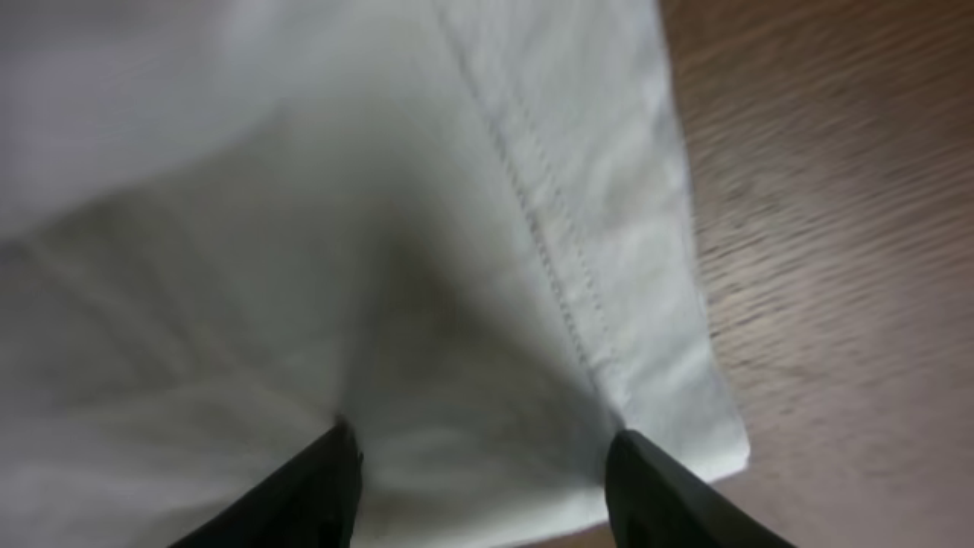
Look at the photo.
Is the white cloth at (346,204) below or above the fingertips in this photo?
above
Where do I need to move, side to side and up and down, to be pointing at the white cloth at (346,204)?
1.0 inches left; 1.8 inches up
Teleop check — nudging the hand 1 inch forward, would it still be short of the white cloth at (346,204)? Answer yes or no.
no
